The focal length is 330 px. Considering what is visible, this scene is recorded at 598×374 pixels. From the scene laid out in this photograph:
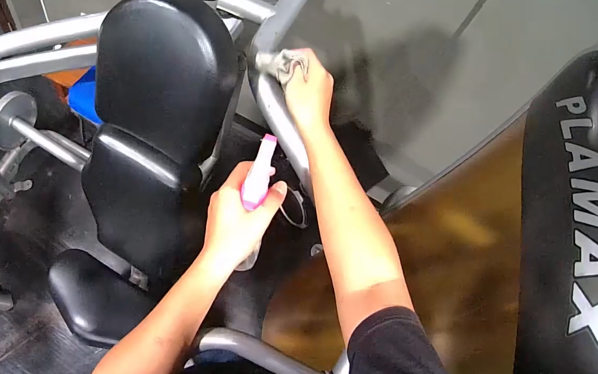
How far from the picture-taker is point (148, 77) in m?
0.449

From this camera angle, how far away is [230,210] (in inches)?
14.43

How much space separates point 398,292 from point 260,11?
1.775 ft

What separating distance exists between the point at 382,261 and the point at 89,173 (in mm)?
644

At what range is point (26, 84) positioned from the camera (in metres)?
1.438

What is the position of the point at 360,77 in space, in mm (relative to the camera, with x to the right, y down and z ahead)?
(242, -390, 1145)

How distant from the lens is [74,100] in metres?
1.026

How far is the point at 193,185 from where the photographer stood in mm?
599

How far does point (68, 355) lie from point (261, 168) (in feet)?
4.354

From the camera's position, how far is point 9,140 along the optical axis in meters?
0.934

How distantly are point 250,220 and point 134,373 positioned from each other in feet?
0.735

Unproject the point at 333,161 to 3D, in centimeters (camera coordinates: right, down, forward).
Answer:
(4.6, -3.3, 42.9)

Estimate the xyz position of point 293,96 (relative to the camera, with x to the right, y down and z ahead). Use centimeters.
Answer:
(-0.5, -12.7, 45.4)

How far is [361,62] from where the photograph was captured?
1.096m

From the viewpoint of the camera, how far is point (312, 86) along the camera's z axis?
450 millimetres

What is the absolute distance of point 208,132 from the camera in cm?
51.5
